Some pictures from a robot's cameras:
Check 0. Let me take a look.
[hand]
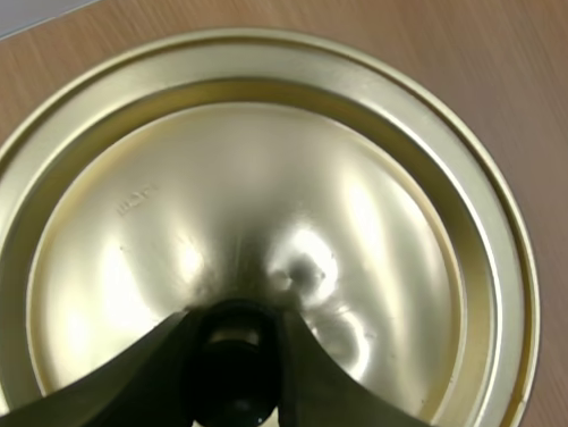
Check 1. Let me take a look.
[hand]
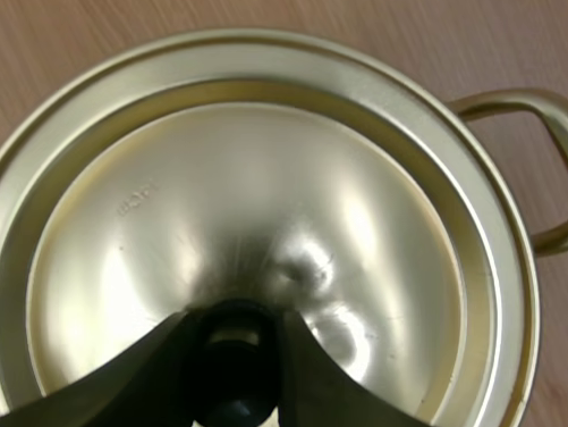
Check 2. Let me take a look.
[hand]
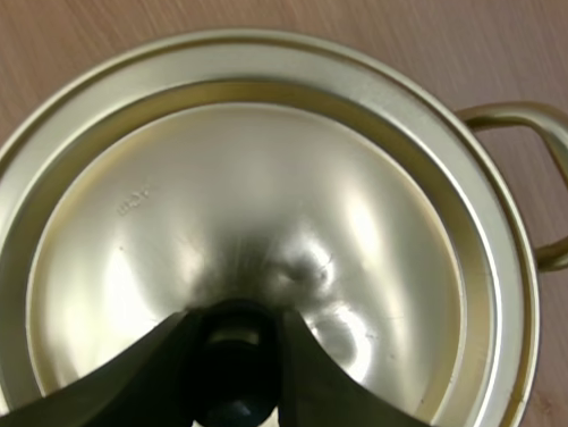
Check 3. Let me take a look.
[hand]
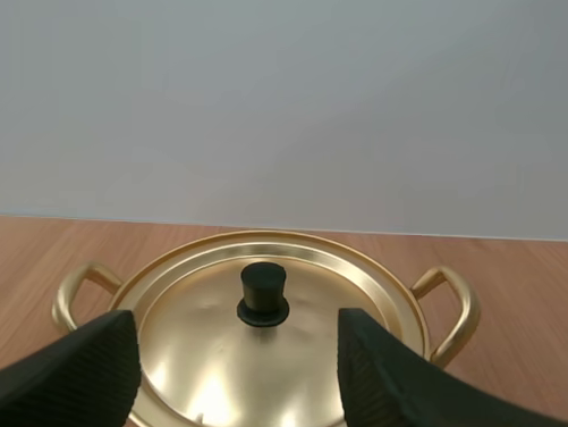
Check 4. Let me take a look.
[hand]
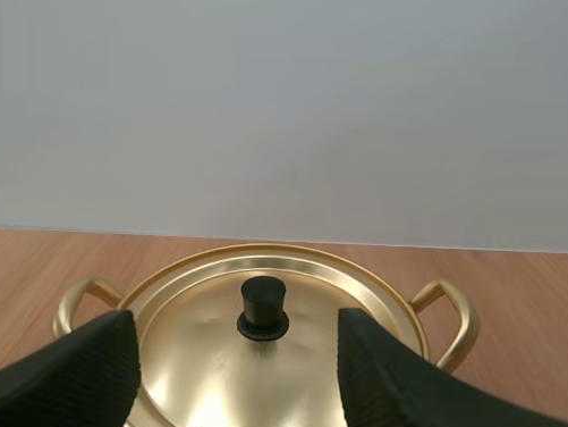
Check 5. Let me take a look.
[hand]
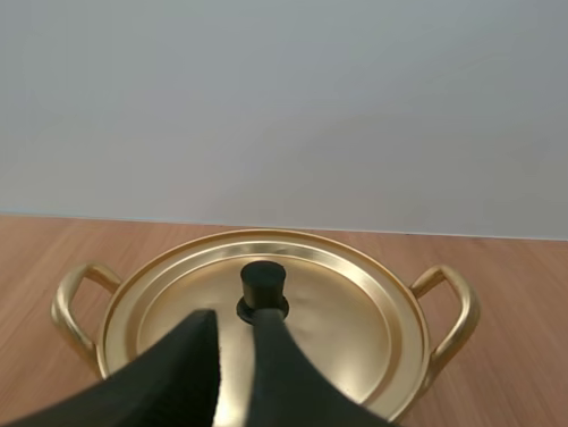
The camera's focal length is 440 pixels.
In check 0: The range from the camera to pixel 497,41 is 28cm.
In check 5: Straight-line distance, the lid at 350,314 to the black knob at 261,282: 6cm.
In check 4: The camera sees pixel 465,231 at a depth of 45cm.
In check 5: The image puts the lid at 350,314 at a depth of 24cm.
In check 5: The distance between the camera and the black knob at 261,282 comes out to 21cm.
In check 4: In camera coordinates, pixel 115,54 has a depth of 38cm.
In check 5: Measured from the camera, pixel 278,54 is 37cm away.
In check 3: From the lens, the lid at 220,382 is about 20cm away.
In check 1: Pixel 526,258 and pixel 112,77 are 14cm apart.
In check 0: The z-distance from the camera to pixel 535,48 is 28cm.
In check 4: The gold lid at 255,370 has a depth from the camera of 21cm.
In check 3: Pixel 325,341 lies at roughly 21cm from the camera.
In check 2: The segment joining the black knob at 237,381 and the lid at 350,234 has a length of 6cm.
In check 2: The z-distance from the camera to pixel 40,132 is 13cm.
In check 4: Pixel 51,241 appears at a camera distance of 44cm.
